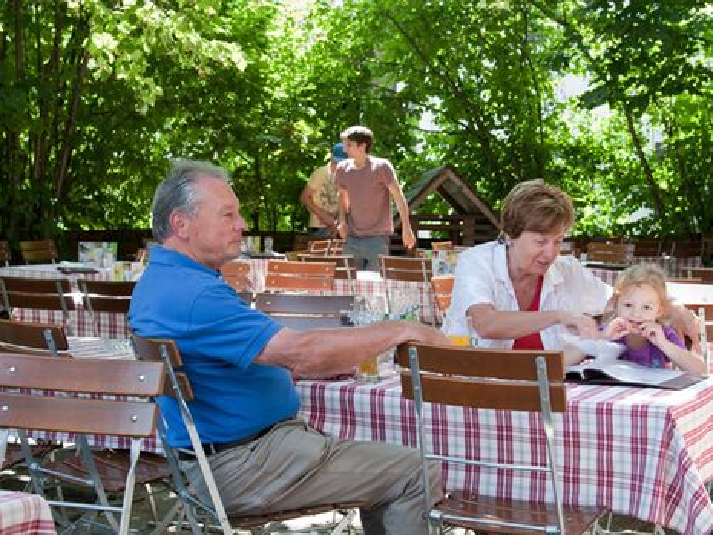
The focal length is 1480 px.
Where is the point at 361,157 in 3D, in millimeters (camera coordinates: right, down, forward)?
(39, -913, 12308)

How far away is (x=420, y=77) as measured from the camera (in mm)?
21721

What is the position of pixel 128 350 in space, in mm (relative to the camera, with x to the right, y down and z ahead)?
(-888, 323, 5825)

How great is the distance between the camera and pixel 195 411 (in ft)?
14.4

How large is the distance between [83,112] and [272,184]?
3.19m

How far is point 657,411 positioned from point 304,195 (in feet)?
35.2

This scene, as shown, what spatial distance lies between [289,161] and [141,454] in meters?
14.4

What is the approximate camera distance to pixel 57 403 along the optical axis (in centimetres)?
388

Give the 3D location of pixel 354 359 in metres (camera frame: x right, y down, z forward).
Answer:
(0.00, 0.26, 4.21)

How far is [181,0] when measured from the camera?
1174cm

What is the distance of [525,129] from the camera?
2143cm

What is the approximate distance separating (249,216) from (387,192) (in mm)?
8644

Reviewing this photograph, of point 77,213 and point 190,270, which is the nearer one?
point 190,270

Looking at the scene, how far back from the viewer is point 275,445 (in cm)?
436

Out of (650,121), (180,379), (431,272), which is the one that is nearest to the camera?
(180,379)

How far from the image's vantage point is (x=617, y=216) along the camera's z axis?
70.2ft

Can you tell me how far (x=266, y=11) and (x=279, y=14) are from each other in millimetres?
3524

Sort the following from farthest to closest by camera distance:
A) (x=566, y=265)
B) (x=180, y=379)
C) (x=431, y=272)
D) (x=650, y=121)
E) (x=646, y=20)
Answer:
(x=650, y=121) → (x=646, y=20) → (x=431, y=272) → (x=566, y=265) → (x=180, y=379)

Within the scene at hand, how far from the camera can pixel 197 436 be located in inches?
164

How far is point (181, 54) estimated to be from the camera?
536 inches

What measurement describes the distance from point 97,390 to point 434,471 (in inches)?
42.3

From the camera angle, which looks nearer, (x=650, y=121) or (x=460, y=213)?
(x=460, y=213)

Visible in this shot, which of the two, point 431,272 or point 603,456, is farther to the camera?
point 431,272
